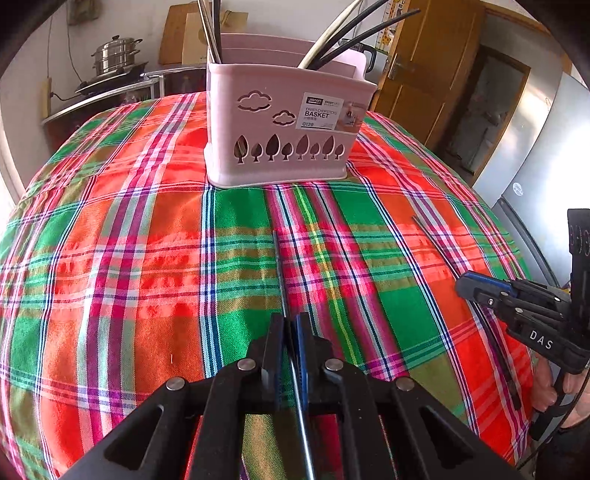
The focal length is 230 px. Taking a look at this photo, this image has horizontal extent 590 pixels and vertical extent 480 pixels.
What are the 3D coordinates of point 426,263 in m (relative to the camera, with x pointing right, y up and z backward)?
(0.117, -0.018, -0.181)

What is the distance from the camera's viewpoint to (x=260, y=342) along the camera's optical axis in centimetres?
9.0

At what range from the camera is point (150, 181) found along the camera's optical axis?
0.180 metres

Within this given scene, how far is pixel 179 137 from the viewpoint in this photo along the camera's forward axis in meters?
0.244

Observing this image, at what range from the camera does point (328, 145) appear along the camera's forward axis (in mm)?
208

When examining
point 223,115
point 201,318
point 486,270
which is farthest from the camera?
point 486,270

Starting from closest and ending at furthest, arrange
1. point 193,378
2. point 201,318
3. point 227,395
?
point 227,395
point 193,378
point 201,318

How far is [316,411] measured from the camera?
0.061 metres

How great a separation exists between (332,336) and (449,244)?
17.3 centimetres

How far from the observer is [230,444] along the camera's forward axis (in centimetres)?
3.9

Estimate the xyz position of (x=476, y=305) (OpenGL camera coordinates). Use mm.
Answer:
(173, -57, -161)

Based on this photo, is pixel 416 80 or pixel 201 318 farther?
pixel 416 80

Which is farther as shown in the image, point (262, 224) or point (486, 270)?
point (486, 270)

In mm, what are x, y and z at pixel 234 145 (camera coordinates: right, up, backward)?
(-49, 78, -174)

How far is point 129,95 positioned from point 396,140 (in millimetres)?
1187

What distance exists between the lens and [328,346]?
9.1 cm

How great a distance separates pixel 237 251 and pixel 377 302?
0.101 meters

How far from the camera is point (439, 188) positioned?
11.23 inches

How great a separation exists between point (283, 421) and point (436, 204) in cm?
28.3

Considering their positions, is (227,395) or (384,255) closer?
(227,395)

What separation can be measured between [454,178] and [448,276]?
10.84 inches

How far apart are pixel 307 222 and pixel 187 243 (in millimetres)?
91

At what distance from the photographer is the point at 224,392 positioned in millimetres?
58
